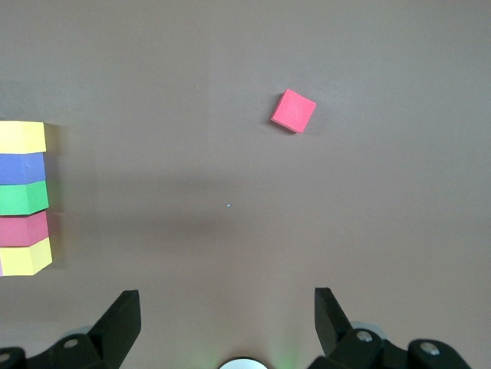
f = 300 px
Query: How far is the hot-pink block at pixel 294,111 to the yellow block at pixel 21,137? Report lengths in metres.
Result: 0.513 meters
Query: Give an estimate of the distance between the green block at pixel 19,199 and the purple block at pixel 19,168. Report lengths in metres.
Result: 0.060 meters
Query: In this image, is the hot-pink block at pixel 294,111 narrower than 0.03 meters?
Result: no
Query: From this vantage point, how far off is the hot-pink block at pixel 294,111? Report lengths in metres.
Result: 0.546 meters
